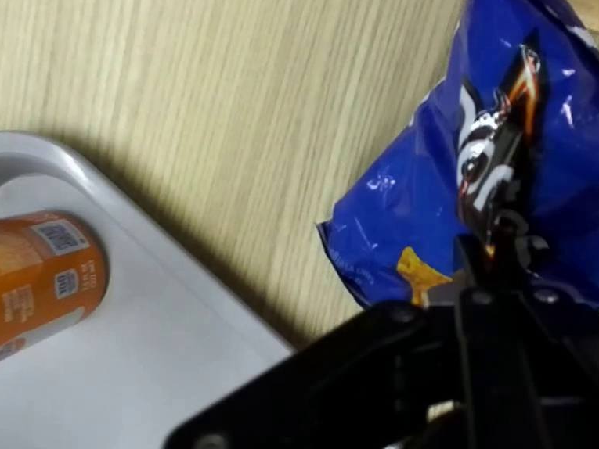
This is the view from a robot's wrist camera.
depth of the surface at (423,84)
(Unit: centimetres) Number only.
23.7
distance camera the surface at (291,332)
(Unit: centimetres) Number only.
27.2
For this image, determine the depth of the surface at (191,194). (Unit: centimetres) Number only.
27.6
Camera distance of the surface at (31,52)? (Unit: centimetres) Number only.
28.7
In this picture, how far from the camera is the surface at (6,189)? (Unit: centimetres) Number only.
30.1
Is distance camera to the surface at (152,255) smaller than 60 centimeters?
yes
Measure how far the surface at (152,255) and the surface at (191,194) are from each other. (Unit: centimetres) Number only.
3.5
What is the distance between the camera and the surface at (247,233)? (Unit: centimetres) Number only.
27.1
